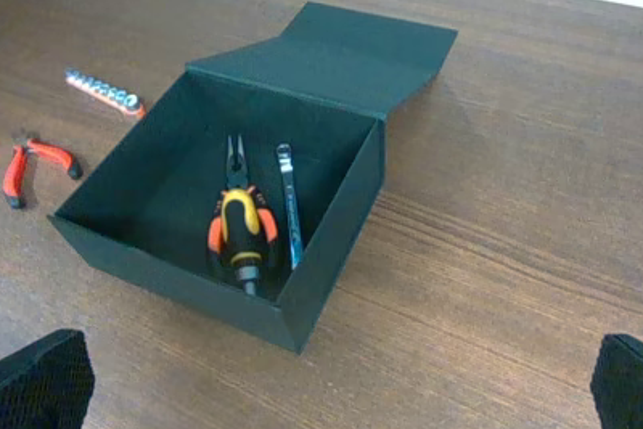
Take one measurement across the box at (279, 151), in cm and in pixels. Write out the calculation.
Real size ≈ 21.2 cm
Edge pixels: (165, 96), (374, 197)
Apparent size = sqrt((374 - 165)^2 + (197 - 96)^2) = 232 px
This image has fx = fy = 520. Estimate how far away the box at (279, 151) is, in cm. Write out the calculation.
Depth = focal length * real size / apparent size = 520 * 21.2 / 232 = 47.5 cm
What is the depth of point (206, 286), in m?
0.356
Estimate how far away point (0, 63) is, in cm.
65.1
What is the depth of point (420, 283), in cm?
42.1
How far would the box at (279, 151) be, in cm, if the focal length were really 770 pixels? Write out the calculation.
Depth = focal length * real size / apparent size = 770 * 21.2 / 232 = 70.4 cm
